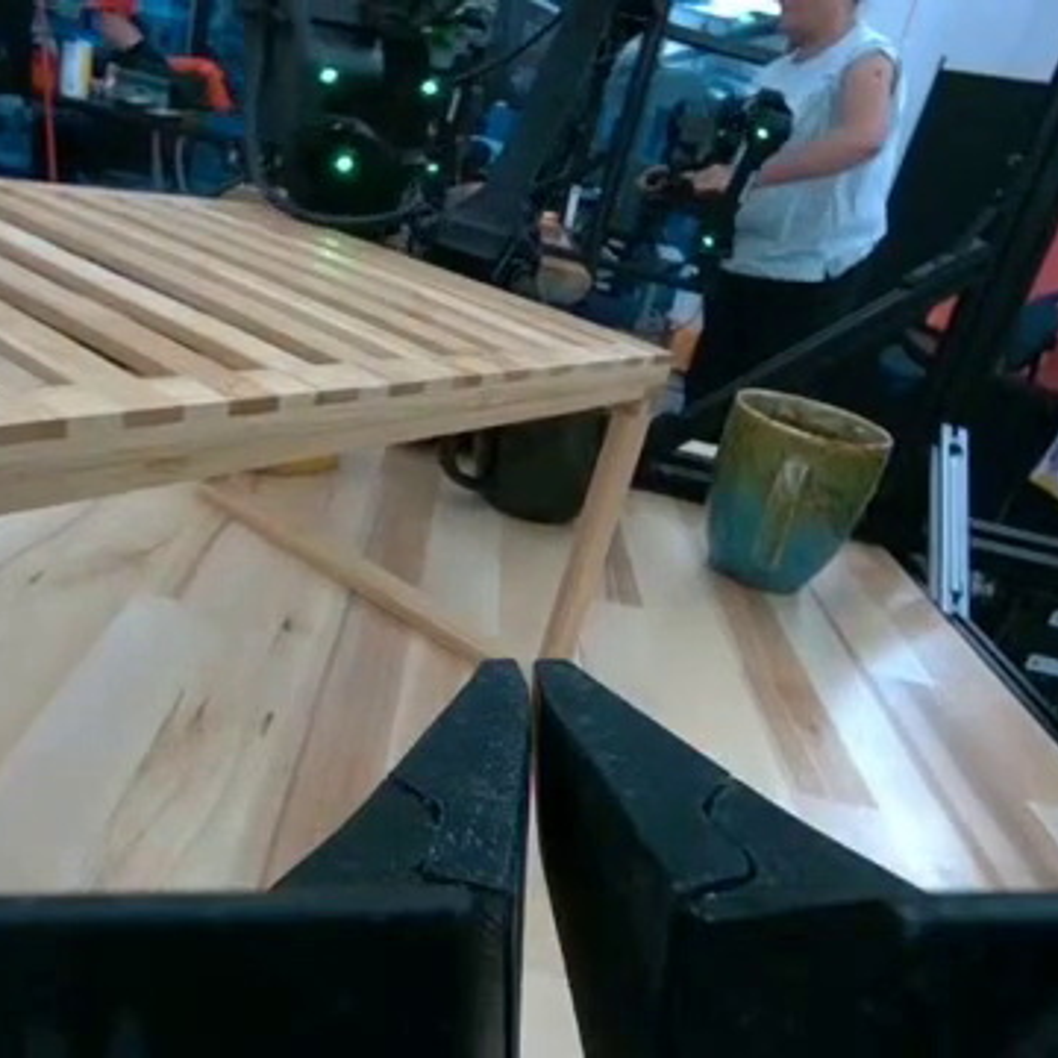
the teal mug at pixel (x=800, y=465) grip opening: 98 millimeters
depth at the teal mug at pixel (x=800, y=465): 608 millimeters
